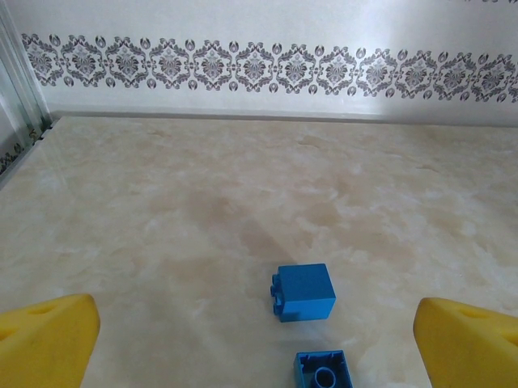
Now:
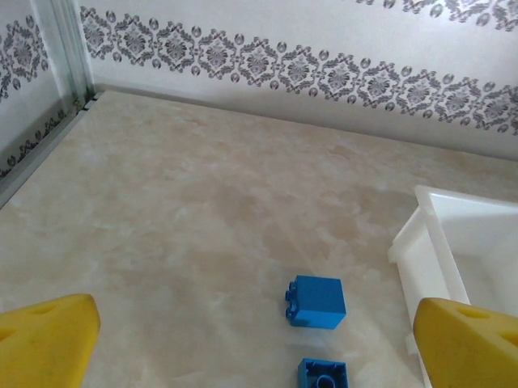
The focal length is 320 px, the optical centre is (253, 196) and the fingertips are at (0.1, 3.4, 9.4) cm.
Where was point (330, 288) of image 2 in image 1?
[315, 273]
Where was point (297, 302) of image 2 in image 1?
[282, 294]
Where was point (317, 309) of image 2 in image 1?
[304, 298]
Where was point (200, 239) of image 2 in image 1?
[173, 248]
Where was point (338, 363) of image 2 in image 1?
[335, 351]
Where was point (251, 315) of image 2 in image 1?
[236, 318]
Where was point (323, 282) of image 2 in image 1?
[306, 269]
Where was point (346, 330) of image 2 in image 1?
[341, 316]
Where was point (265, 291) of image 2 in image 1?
[248, 291]
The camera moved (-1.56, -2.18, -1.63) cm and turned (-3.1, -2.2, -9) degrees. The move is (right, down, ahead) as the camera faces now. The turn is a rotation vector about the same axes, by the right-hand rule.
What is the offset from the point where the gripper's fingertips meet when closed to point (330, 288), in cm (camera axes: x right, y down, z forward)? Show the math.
Match in image 1: (315, 273)
Lens distortion: small
Without the rotation = (315, 273) rotated by (3.1, 2.2, 9) degrees = (316, 265)
Parallax in y = 265 − 288 = -23 px
Pixels from centre = 265 − 196 = 69 px
Depth = (focal length × move down − pixels from centre × move ahead) ÷ parallax = (320 × (-2.18) − 69 × (-1.63)) ÷ (-23) = (-697.6 − (-112.47)) ÷ (-23) = -585.13 ÷ (-23) = 25.4 cm
Right of the camera = (x − centre x) × depth ÷ focal length = (330 − 253) × 25.4 ÷ 320 = 6.1 cm
Down from the camera = (y − centre y) × depth ÷ focal length = (288 − 196) × 25.4 ÷ 320 = 7.3 cm
From the fingertips = (right, down, depth) − fingertips = (6.1, 7.3, 25.4) − (0.1, 3.4, 9.4) = (6.0, 3.9, 16.0) cm
Is that point where the fingertips would close? no
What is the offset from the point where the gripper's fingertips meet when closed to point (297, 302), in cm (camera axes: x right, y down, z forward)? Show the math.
Match in image 1: (282, 294)
Lens distortion: small
Without the rotation = (282, 294) rotated by (3.1, 2.2, 9) degrees = (280, 280)
Parallax in y = 280 − 302 = -22 px
Pixels from centre = 280 − 196 = 84 px
Depth = (focal length × move down − pixels from centre × move ahead) ÷ parallax = (320 × (-2.18) − 84 × (-1.63)) ÷ (-22) = (-697.6 − (-136.92)) ÷ (-22) = -560.68 ÷ (-22) = 25.5 cm
Right of the camera = (x − centre x) × depth ÷ focal length = (297 − 253) × 25.5 ÷ 320 = 3.5 cm
Down from the camera = (y − centre y) × depth ÷ focal length = (302 − 196) × 25.5 ÷ 320 = 8.4 cm
From the fingertips = (right, down, depth) − fingertips = (3.5, 8.4, 25.5) − (0.1, 3.4, 9.4) = (3.4, 5.0, 16.1) cm
Is that point where the fingertips would close? no
